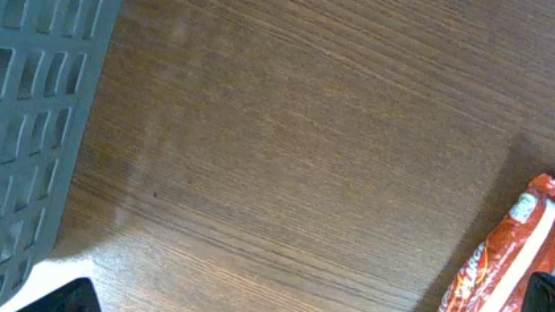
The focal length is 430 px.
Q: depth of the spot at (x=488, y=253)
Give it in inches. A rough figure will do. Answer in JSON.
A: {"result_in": 11}
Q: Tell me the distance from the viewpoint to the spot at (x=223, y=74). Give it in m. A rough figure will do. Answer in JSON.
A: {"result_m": 0.32}
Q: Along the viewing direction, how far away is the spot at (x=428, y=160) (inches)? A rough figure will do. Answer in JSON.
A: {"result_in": 12}
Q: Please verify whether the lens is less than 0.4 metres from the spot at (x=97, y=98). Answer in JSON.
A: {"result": true}
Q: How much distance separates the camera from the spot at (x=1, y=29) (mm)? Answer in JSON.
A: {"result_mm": 216}
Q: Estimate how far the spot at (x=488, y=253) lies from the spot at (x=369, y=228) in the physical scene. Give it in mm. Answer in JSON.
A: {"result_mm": 85}
